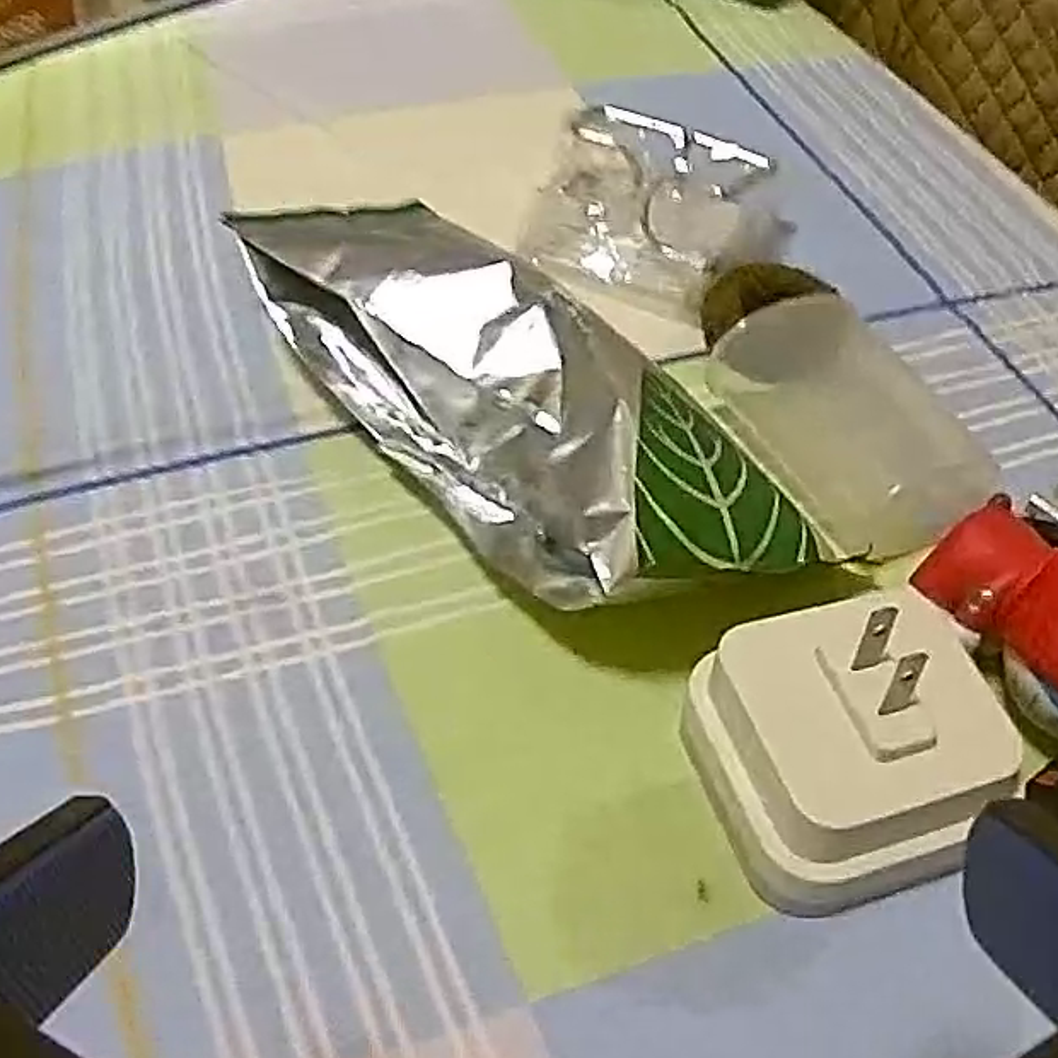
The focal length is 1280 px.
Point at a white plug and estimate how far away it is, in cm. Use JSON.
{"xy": [845, 732], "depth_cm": 25.6}
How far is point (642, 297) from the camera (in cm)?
40.8
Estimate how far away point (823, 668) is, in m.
0.266
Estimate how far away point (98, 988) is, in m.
0.232
